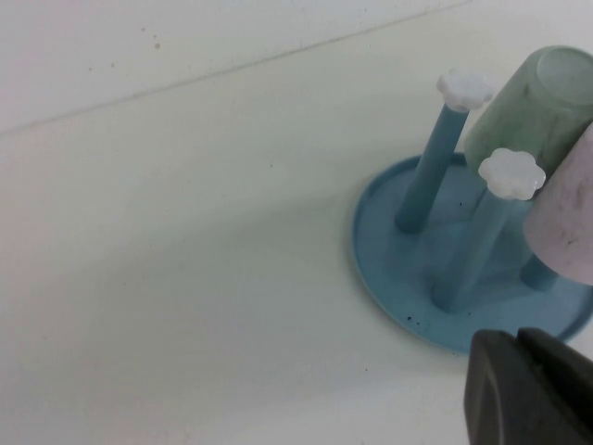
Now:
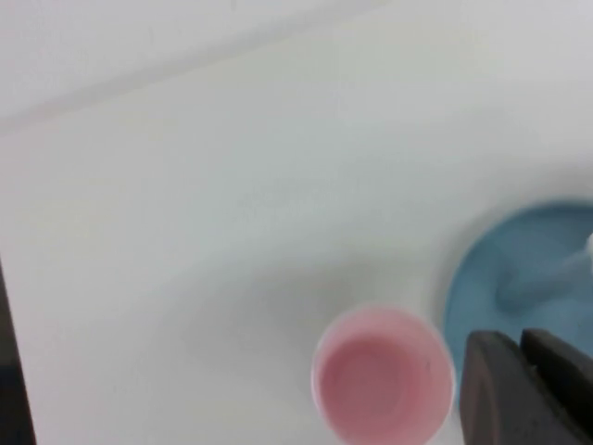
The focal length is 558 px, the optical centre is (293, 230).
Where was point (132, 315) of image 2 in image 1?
[57, 297]
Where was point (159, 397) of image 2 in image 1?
[86, 366]
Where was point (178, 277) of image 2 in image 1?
[104, 261]
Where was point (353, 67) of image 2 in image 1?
[253, 95]
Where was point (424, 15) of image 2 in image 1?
[306, 59]
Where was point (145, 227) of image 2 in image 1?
[70, 224]
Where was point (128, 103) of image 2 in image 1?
[56, 133]
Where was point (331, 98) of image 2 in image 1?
[237, 117]
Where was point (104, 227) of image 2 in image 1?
[30, 228]
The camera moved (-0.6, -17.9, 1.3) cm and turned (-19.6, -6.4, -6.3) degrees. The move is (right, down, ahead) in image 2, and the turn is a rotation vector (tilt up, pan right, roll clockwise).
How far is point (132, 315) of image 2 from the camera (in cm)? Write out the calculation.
Same point in image 1: (57, 297)
Lens distortion: small
Corrected for the turn = (57, 297) rotated by (19.6, 6.4, 6.3) degrees = (128, 82)
Disparity in y = 82 − 315 = -233 px
Pixels from centre = 82 − 230 = -148 px
Depth = (focal length × move down − pixels from centre × move ahead) / disparity = (558 × (-17.9) − (-148) × 1.3) / (-233) = (-9988.2 − (-192.4)) / (-233) = -9795.8 / (-233) = 42.0 cm
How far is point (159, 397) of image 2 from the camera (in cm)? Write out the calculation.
Same point in image 1: (86, 366)
Lens distortion: small
Corrected for the turn = (86, 366) rotated by (19.6, 6.4, 6.3) degrees = (155, 152)
Disparity in y = 152 − 397 = -245 px
Pixels from centre = 152 − 230 = -78 px
Depth = (focal length × move down − pixels from centre × move ahead) / disparity = (558 × (-17.9) − (-78) × 1.3) / (-245) = (-9988.2 − (-101.4)) / (-245) = -9886.8 / (-245) = 40.4 cm
